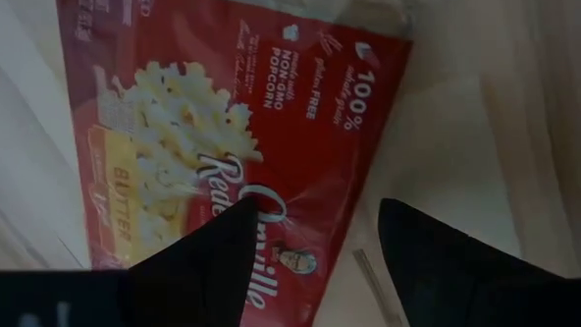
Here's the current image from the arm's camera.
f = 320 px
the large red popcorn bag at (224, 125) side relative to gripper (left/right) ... Left.
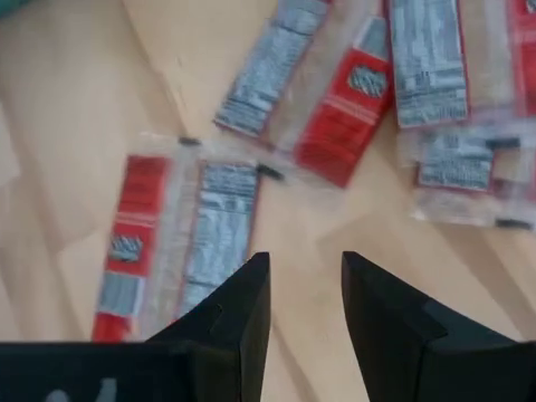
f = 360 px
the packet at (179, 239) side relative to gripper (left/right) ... Left.
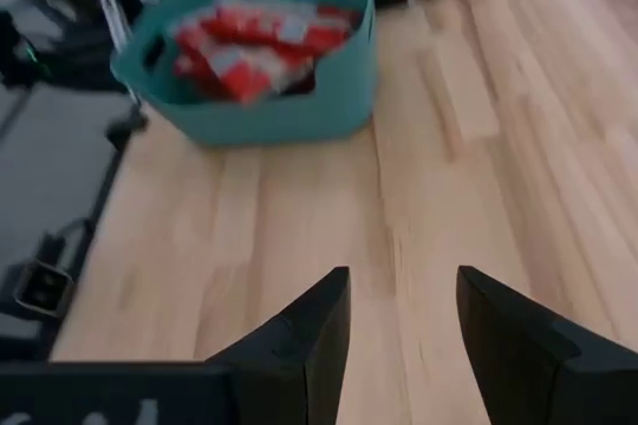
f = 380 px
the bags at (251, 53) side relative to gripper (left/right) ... Left.
